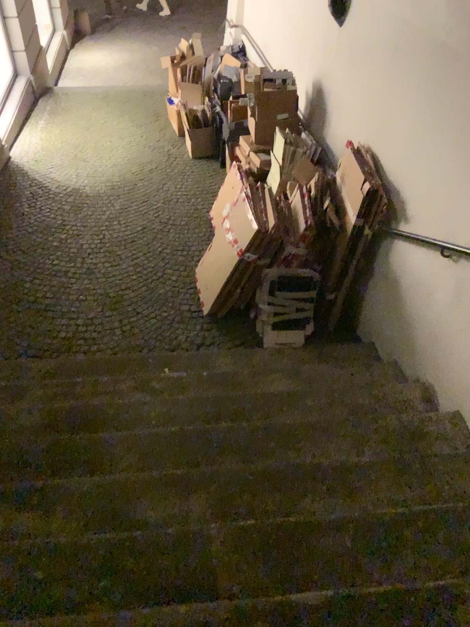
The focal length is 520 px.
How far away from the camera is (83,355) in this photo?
3.59 metres

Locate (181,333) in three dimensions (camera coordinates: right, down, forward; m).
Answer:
(-0.40, 0.20, 3.90)

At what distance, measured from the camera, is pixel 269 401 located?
2.87 meters

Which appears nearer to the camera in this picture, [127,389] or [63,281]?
[127,389]

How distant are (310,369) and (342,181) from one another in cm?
127

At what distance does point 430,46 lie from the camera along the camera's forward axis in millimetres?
2609

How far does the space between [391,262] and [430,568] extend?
6.41 ft

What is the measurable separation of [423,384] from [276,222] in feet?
4.80

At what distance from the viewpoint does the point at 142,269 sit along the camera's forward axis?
4.45m

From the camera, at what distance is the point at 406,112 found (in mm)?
2912

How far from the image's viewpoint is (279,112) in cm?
446

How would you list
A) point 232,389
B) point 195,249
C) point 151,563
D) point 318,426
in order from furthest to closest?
point 195,249
point 232,389
point 318,426
point 151,563

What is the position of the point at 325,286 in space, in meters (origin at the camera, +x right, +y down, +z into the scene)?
(0.67, -0.15, 3.81)

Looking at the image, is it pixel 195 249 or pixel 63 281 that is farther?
pixel 195 249

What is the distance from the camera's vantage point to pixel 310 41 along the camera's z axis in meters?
4.34

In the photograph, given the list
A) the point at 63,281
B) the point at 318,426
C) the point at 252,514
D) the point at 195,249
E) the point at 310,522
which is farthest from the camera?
the point at 195,249

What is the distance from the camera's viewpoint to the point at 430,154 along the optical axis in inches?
106

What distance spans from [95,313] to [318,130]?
2376mm

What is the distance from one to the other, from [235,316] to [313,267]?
738mm

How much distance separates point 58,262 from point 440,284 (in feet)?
10.3

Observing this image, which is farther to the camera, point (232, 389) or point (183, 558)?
point (232, 389)

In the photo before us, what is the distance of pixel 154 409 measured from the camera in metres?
2.82

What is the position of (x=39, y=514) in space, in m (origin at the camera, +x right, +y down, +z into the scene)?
(-0.74, 0.79, 1.99)
